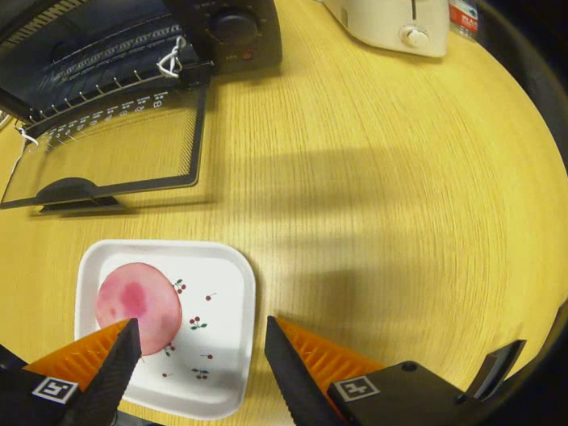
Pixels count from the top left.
What's the z-distance of the wooden worktop at pixel [369, 187] from the camera (mm)? A rough figure will do. Answer skip if you can't see it.
Around 193 mm.
Compare the white square plate with the surface at [374, 150]: which one is closer to the camera? Answer skip if you can't see it.
The white square plate is closer.
Estimate depth: the surface at [66, 322]. (in mm) A rough figure will do.
I'd say 162 mm.
Looking at this photo, what's the depth of the surface at [117, 271] (mm)? A rough figure will do.
Approximately 173 mm.
